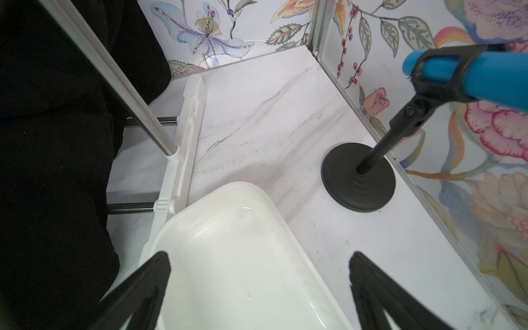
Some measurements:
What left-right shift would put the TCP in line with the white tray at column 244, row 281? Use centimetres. Left: 1.9 centimetres.
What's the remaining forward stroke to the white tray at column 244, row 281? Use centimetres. 9.3 centimetres.
